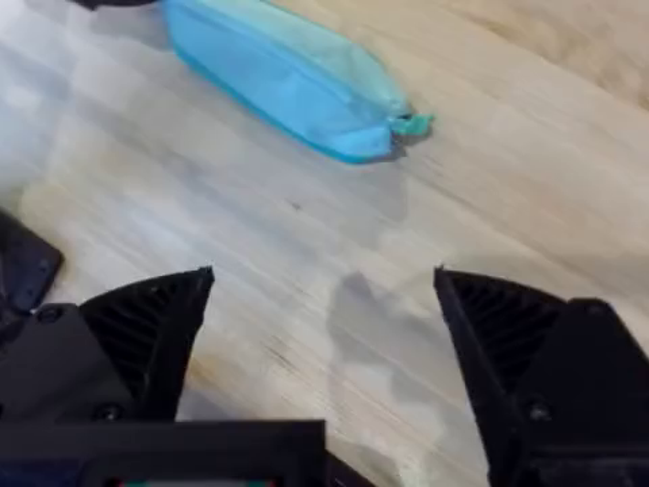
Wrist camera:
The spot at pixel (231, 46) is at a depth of 386 millimeters.
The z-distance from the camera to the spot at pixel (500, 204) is 412 millimeters.
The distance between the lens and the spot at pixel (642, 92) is 390 millimeters.
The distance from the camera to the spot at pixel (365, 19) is 433 millimeters.
